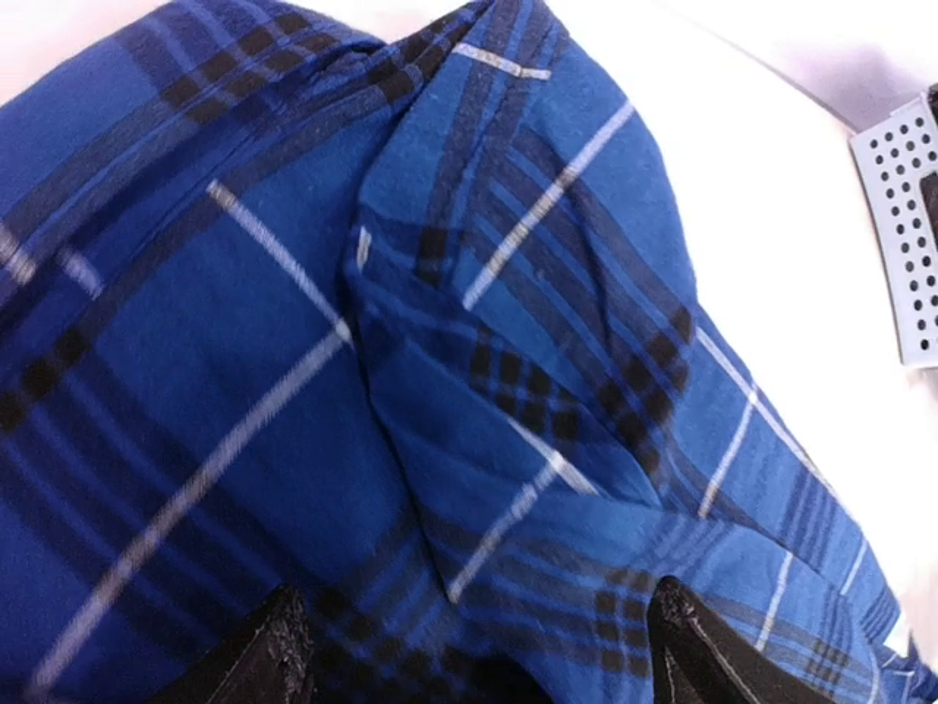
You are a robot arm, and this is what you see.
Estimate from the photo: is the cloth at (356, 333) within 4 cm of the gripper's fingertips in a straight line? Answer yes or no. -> no
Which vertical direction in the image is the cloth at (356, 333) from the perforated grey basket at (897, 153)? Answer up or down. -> down
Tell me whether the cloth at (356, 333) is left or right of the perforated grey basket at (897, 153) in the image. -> left
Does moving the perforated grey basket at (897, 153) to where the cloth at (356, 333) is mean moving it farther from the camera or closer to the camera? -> closer
